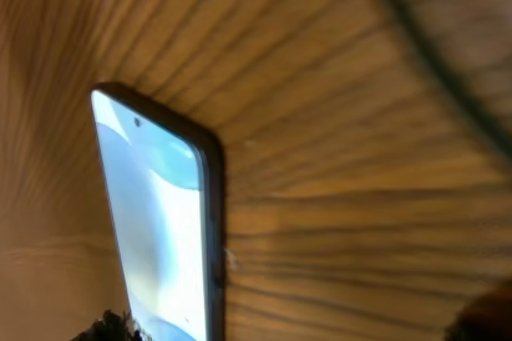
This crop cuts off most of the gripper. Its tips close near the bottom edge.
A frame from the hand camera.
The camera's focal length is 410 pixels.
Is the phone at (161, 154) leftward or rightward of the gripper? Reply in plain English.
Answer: To center on the phone at (161, 154), the arm must translate left.
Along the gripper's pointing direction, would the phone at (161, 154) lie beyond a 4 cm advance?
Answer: yep
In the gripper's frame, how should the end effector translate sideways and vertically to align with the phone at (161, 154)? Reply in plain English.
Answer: The sideways and vertical offset from the gripper's axis to the phone at (161, 154) is 4.8 cm to the left and 2.5 cm up.
